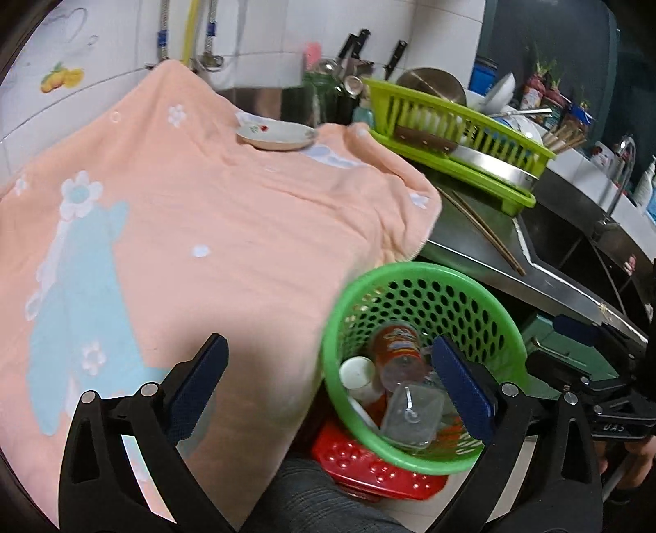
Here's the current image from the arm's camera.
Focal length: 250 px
* **point (334, 285) z distance from camera (centimetres):** 25
* **point (543, 284) distance from lens (centimetres):** 30
* **viewer distance to point (410, 158) (centimetres):** 48
